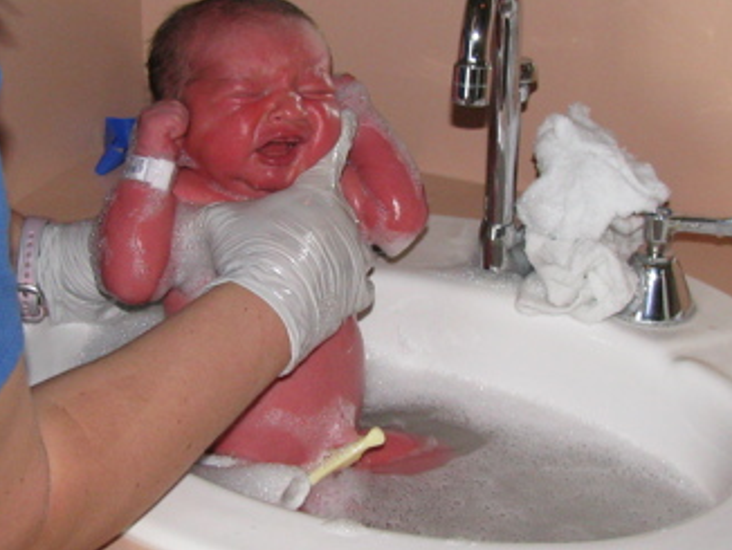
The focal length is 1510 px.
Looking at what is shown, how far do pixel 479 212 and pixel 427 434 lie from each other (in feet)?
0.84

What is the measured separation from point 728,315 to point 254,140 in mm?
448

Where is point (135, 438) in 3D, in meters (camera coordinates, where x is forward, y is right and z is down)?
(0.95, -0.14, 0.10)

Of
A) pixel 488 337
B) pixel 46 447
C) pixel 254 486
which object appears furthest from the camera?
pixel 488 337

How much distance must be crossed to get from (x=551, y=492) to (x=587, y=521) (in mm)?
50

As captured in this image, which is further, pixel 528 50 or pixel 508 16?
pixel 528 50

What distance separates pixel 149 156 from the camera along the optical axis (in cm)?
129

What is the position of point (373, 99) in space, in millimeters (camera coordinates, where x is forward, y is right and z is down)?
(1587, 8, -184)

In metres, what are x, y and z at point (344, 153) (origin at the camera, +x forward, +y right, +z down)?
(1.36, -0.02, -0.11)

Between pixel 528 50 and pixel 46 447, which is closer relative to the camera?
pixel 46 447

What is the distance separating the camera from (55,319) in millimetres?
1359

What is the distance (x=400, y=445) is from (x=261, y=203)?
0.84ft

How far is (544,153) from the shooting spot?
4.39ft

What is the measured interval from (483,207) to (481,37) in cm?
28

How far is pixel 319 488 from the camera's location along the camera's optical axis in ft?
4.20

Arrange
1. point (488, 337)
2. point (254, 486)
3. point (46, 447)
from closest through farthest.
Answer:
point (46, 447), point (254, 486), point (488, 337)

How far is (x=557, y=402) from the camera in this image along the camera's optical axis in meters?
1.39

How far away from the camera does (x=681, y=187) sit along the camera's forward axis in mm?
1470

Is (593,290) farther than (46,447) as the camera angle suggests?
Yes

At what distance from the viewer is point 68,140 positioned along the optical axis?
1.59 m

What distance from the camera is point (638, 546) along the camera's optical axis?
105 cm

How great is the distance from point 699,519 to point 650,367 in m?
0.25

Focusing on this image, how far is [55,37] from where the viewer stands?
1.53 m
